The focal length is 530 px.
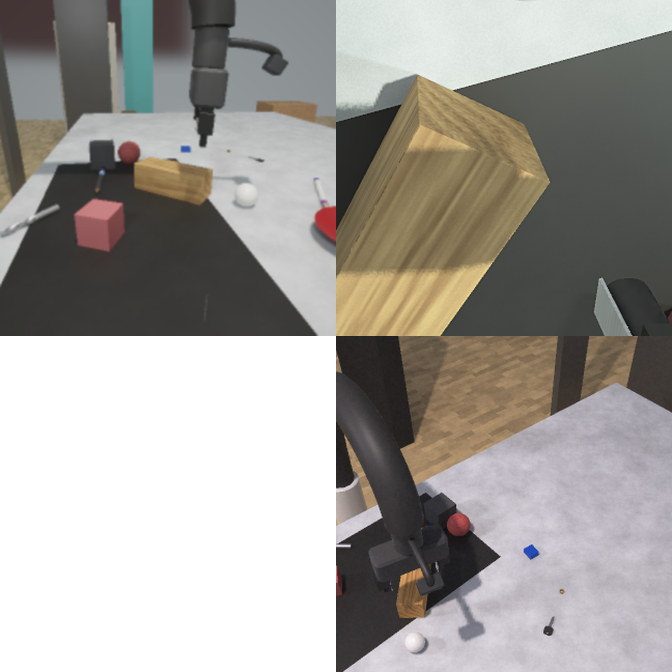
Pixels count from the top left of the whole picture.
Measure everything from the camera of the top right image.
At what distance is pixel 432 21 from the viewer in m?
0.215

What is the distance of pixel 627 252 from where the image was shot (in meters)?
0.292

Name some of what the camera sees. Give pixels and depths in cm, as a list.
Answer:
- block (413,242): 20.6 cm

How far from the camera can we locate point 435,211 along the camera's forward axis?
200 mm

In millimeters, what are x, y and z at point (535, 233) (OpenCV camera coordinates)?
(15, 33, 278)

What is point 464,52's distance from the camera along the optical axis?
0.225m

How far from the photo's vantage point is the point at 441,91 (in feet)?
0.729

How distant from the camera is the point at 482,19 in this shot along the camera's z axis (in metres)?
0.219

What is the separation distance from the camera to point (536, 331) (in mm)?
313

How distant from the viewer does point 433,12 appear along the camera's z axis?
21.4 centimetres
